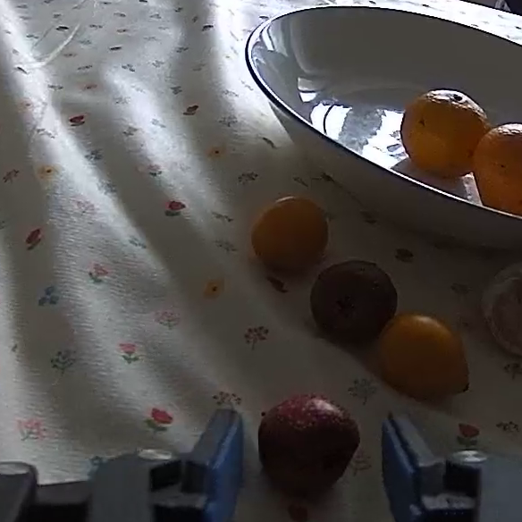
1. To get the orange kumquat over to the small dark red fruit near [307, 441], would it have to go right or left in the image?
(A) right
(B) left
B
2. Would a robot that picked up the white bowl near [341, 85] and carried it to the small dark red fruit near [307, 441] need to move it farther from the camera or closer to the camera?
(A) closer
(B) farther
A
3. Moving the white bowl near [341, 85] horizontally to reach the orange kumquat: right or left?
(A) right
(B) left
A
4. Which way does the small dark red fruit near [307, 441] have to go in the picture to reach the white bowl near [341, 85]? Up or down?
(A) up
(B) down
A
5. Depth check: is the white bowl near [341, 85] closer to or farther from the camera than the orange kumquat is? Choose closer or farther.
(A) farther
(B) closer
A
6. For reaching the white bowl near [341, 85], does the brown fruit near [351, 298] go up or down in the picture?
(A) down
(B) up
B
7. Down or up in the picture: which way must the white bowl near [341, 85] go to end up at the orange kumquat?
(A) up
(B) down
B
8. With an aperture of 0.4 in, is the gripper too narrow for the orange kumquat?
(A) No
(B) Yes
B
